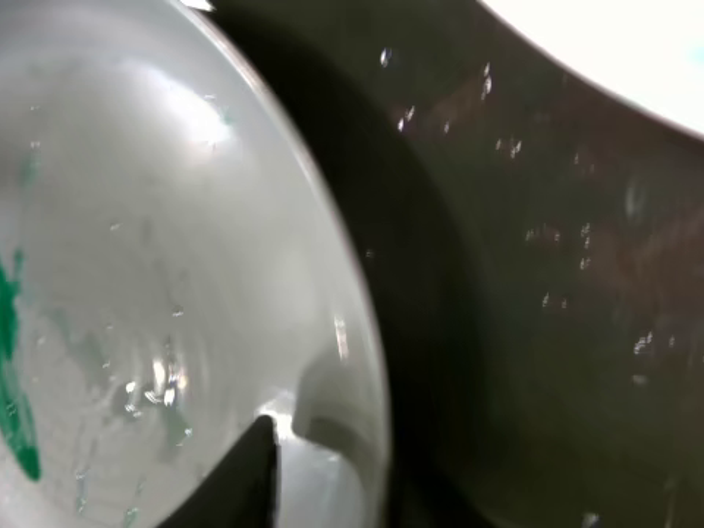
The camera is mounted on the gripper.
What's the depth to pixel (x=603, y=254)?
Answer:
About 7.9 cm.
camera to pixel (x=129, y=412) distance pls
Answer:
About 11.6 cm.
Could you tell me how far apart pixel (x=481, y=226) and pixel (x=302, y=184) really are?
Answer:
About 3.4 cm.
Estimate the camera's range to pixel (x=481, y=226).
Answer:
About 8.5 cm.
